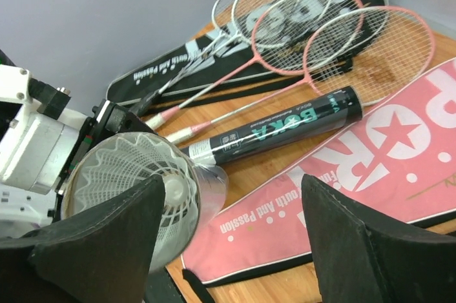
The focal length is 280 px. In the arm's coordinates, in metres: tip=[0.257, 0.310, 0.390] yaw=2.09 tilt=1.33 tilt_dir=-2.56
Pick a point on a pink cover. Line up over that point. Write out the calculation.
Pink cover: at (417, 161)
Going straight down, the gripper lands at: (288, 246)
Offset right in the picture ≈ 0.225 m
Offset up in the picture ≈ 0.126 m
Picture right, in the arm's axes = (cos(yaw), sin(yaw)) = (cos(2.09), sin(2.09)) = (-0.496, 0.868)
Picture up, in the arm's axes = (-sin(yaw), cos(yaw)) = (-0.868, -0.496)
Move = offset right × picture right + offset up × picture up = 0.225 × (-0.496, 0.868) + 0.126 × (-0.868, -0.496) = (-0.221, 0.133) m
New position = tip + move = (0.257, 0.310) + (-0.221, 0.133) = (0.036, 0.443) m
Length of the move = √((-0.221)² + 0.133²) = 0.258 m
Lined up to begin with (within 0.02 m)? 0.258 ≥ 0.02, so no
